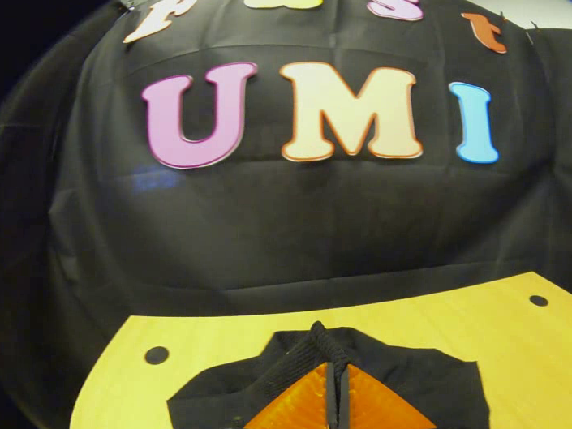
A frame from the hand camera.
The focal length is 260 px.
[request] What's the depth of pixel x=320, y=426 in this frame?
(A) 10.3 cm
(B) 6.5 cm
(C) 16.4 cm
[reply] (B) 6.5 cm
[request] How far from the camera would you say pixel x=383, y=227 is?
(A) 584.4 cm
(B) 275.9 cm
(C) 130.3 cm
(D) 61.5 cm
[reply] (D) 61.5 cm
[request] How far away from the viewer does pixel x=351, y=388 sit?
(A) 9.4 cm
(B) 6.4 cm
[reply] (A) 9.4 cm
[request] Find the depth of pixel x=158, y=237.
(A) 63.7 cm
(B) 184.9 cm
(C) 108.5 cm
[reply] (A) 63.7 cm
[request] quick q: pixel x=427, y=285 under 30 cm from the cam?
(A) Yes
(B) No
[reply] (B) No
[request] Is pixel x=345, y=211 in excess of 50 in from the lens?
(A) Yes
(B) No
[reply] (B) No
